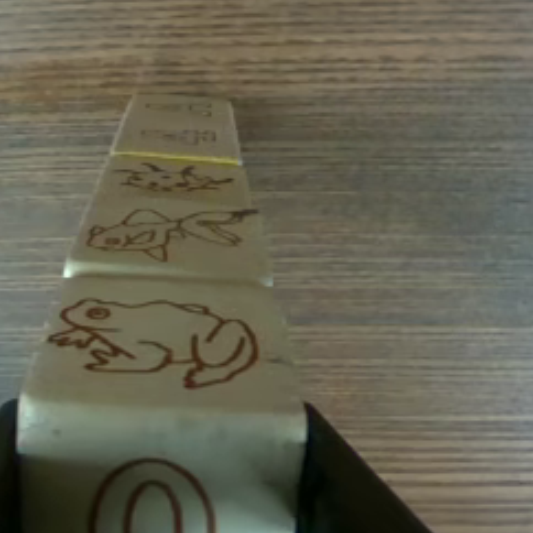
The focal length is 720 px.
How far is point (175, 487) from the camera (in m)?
0.075
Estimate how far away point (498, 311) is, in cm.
23.3
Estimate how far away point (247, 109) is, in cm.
21.6
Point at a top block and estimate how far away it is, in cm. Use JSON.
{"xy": [175, 126], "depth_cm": 18.0}
